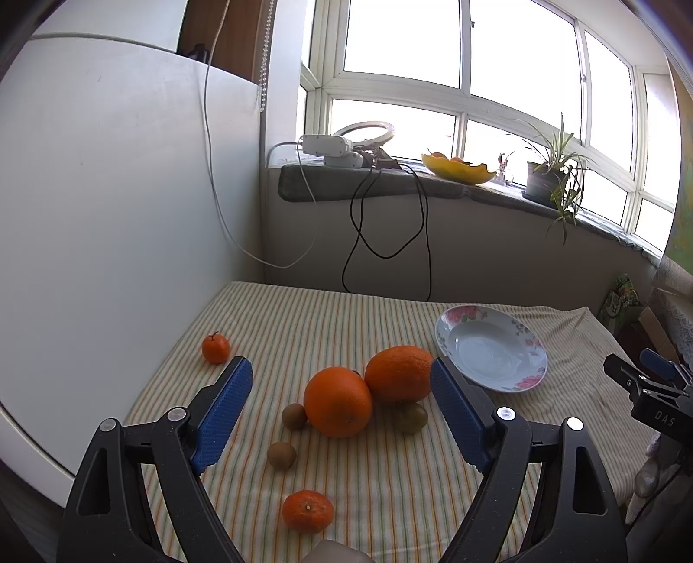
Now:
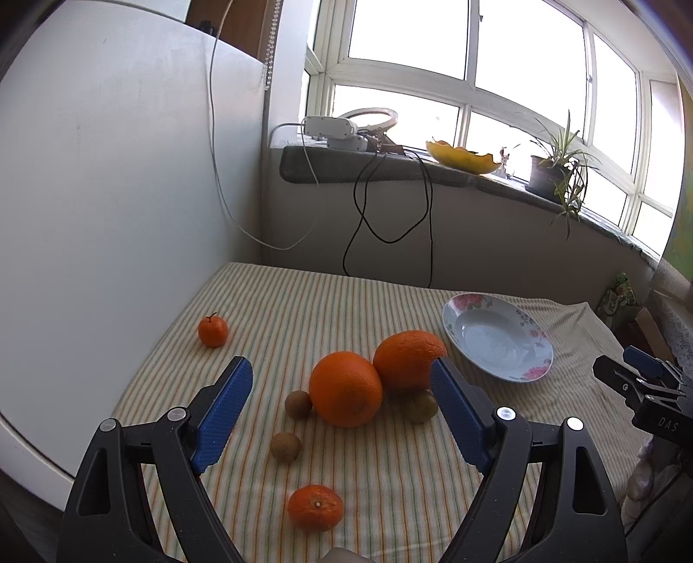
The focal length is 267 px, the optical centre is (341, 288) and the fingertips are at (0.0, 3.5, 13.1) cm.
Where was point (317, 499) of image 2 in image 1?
[308, 502]
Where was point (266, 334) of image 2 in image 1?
[265, 351]
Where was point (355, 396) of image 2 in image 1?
[345, 408]
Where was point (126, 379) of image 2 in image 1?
[134, 394]
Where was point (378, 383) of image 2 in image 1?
[368, 397]
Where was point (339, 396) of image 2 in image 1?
[330, 408]
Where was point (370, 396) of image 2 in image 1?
[360, 409]
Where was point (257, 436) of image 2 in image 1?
[255, 446]
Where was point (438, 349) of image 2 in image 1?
[426, 364]
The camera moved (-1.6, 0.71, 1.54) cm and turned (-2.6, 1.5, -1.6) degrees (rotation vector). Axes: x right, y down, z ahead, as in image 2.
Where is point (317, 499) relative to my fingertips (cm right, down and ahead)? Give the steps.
Same point in image 1: (308, 502)
Lens distortion: too large to triangulate
Depth ≈ 13.7 cm
Right of the camera ≈ -1.6 cm
Down from the camera ≈ 14.1 cm
From the fingertips = (right, down, depth) − fingertips = (-1.6, 14.1, 13.7) − (0.0, 3.5, 13.1) = (-1.6, 10.6, 0.6) cm
If I closed now, would that point be between the fingertips? no
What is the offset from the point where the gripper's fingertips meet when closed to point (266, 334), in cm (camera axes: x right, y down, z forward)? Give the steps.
Same point in image 1: (265, 351)
Lens distortion: small
With the camera's turn undone = (265, 351) rotated by (2.6, -1.5, 1.6) degrees = (257, 337)
Shift in x = 257 − 266 = -9 px, too small to triangulate
Depth ≈ 31.4 cm
Right of the camera ≈ -9.2 cm
Down from the camera ≈ 5.7 cm
From the fingertips = (right, down, depth) − fingertips = (-9.2, 5.7, 31.4) − (0.0, 3.5, 13.1) = (-9.2, 2.2, 18.3) cm
If I closed now, would that point be between the fingertips? no
